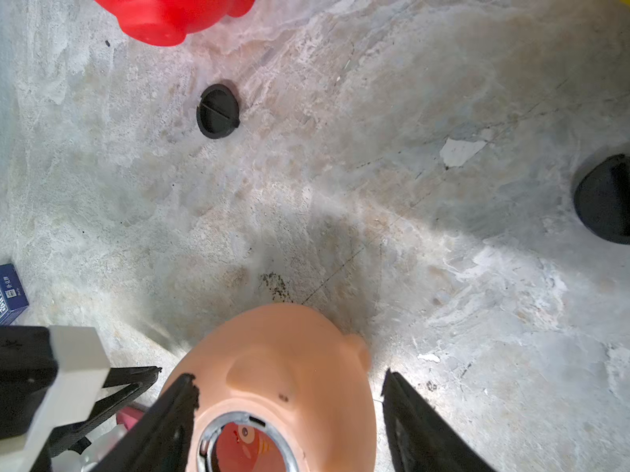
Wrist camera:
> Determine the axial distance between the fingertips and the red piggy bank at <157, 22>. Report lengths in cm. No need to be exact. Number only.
11
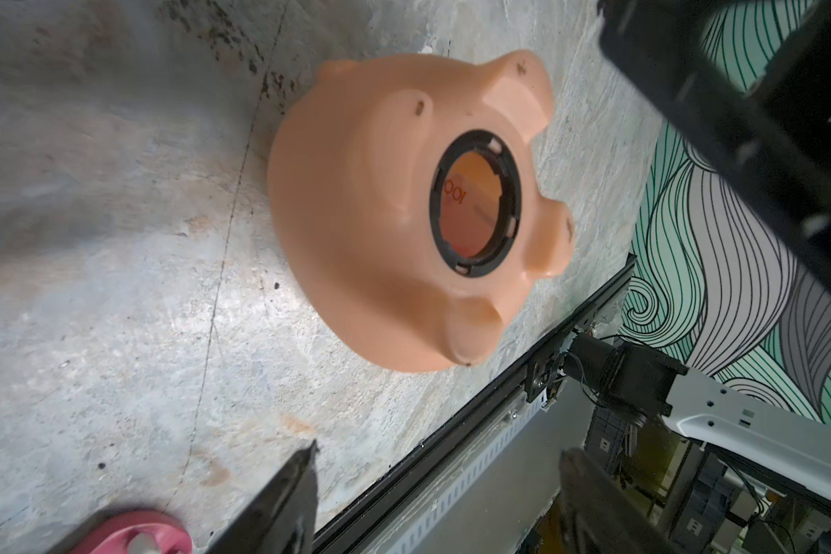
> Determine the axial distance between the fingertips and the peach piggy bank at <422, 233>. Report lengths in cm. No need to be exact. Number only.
3
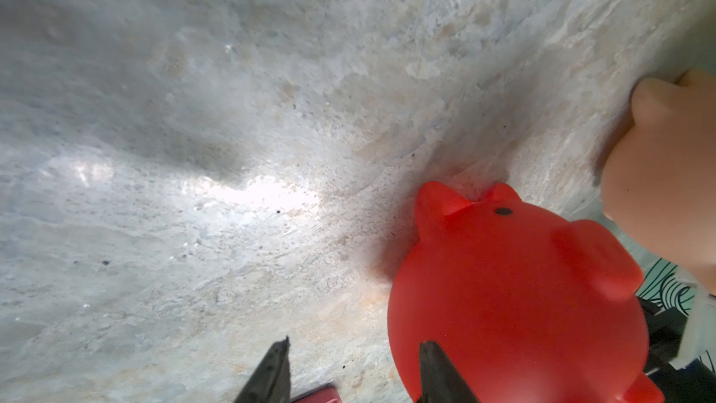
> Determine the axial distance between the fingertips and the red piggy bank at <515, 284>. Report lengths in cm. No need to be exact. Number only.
2
